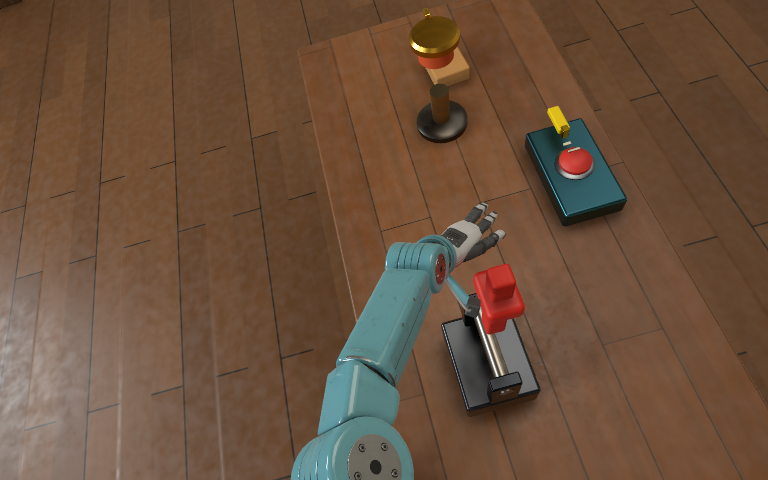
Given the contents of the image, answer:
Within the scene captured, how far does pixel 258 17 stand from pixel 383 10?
2.557ft

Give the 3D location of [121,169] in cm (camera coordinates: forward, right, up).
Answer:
(270.5, -139.9, 37.6)

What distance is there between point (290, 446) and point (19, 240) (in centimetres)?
182.7

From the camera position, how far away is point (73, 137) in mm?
2877

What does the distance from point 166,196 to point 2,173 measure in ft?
3.527

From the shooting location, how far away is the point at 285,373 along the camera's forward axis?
2.047 metres

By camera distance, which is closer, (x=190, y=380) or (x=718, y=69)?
(x=190, y=380)

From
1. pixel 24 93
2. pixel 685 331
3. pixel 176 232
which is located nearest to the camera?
pixel 685 331

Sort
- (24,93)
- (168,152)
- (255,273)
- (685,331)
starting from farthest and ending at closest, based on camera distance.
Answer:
(24,93) → (168,152) → (255,273) → (685,331)

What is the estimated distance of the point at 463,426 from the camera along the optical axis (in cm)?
111.9

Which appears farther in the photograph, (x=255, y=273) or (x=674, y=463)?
(x=255, y=273)

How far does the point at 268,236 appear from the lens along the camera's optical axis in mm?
2361

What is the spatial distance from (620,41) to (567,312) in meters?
1.949

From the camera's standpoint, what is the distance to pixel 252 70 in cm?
289.3

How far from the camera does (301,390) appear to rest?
2005 mm

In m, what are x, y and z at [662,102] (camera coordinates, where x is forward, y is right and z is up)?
(2.351, 1.290, 0.637)

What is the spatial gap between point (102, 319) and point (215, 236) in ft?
2.023

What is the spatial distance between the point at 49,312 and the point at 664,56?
317.2cm

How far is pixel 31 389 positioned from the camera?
2.196 meters

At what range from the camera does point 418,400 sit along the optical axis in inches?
45.64

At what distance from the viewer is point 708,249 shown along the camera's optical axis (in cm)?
200.2

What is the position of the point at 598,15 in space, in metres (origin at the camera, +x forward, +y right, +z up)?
(2.662, 1.125, 1.177)

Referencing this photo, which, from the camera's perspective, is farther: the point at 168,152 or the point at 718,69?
the point at 168,152
